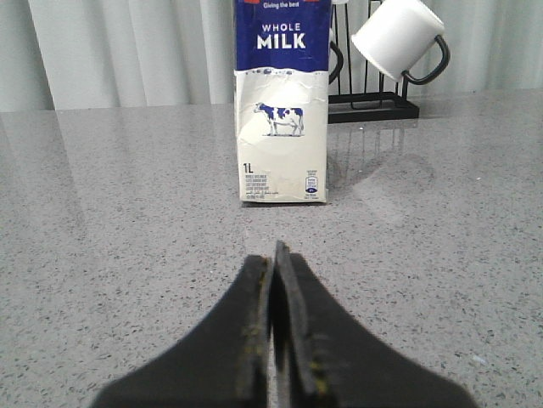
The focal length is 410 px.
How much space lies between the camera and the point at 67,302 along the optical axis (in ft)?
0.834

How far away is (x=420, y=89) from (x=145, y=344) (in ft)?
2.279

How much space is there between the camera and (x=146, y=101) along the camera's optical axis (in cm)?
77.3

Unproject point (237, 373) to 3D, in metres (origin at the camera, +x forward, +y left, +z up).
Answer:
(0.062, 0.005, -0.028)

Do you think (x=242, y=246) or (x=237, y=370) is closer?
(x=237, y=370)

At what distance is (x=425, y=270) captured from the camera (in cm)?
26.5

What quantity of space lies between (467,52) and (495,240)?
0.551 metres

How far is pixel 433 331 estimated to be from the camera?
217mm

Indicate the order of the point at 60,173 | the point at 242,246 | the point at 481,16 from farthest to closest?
the point at 481,16 → the point at 60,173 → the point at 242,246

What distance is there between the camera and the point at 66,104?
769mm

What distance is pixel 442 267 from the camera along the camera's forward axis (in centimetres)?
26.8

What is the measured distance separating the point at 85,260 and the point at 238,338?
259mm

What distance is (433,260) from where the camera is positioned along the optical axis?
275mm

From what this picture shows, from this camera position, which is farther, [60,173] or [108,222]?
[60,173]

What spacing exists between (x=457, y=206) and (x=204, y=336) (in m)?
0.318

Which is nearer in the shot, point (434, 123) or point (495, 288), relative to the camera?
point (495, 288)

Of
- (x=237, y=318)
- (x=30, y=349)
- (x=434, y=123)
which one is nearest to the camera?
(x=237, y=318)

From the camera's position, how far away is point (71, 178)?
45.0 centimetres

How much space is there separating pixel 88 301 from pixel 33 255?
0.277ft

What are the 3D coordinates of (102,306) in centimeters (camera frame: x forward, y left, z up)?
(24.9, 10.1, -7.2)

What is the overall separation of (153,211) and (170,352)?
0.311 m

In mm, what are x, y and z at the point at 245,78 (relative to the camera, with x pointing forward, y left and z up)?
(318, 20, 81)

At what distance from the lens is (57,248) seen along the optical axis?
31.4 centimetres
